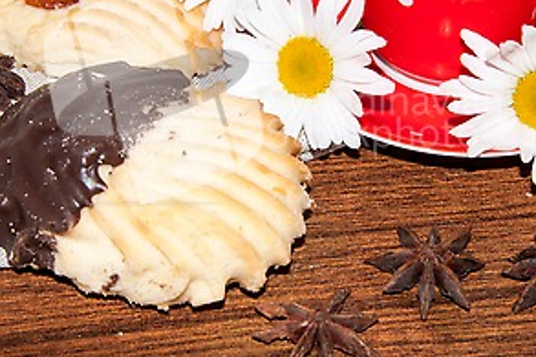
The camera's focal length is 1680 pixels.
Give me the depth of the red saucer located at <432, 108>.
The z-distance from the camera to the red saucer located at <432, 108> is 49.1 cm.
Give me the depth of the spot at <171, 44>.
The z-distance from the camera to the spot at <171, 44> is 49.6 cm.
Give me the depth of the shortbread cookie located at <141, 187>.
The z-distance from the camera to the shortbread cookie located at <141, 187> is 44.8 cm.
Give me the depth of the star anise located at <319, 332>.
The z-distance from the camera to the star anise located at <319, 332> is 44.5 cm.
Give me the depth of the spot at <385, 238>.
The z-distance from the camera to the spot at <385, 238> is 47.5 cm.
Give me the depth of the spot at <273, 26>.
The z-distance from the camera to the spot at <273, 26> is 48.4 cm.
